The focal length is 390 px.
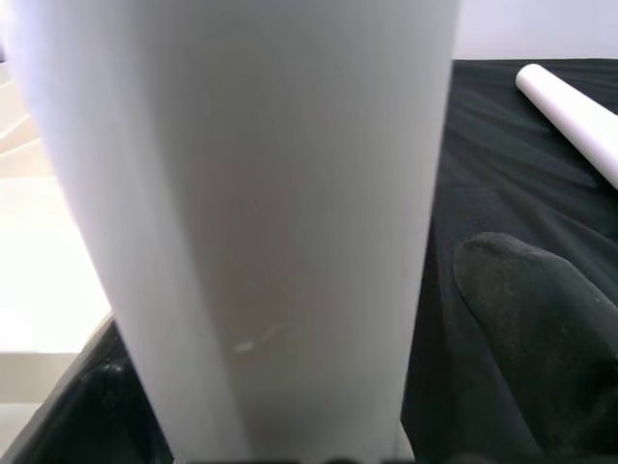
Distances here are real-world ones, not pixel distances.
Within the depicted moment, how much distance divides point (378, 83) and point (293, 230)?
0.032m

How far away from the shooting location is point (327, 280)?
0.208 feet

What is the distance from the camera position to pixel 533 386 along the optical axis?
6.7 cm

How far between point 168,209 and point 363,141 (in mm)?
32

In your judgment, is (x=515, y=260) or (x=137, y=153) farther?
(x=515, y=260)

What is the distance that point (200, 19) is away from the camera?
0.146 ft

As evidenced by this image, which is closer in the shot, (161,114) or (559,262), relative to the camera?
(161,114)

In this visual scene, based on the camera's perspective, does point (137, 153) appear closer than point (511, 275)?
Yes

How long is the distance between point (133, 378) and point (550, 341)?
70mm

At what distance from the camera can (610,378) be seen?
56 millimetres

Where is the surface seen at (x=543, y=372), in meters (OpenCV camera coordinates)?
(0.039, 0.024, 0.065)

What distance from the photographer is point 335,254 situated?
6.3 centimetres

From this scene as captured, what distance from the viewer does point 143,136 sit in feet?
0.166

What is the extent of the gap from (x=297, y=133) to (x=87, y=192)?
3.6cm

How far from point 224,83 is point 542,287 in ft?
0.209

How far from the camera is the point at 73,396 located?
0.192 ft

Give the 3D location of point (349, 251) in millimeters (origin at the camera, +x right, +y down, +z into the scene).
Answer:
(7, 4, 66)

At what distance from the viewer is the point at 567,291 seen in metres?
0.066

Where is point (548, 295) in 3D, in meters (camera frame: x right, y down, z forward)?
(0.042, 0.012, 0.068)

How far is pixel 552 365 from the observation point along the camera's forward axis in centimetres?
6.3

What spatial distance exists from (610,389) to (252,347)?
5.3 cm
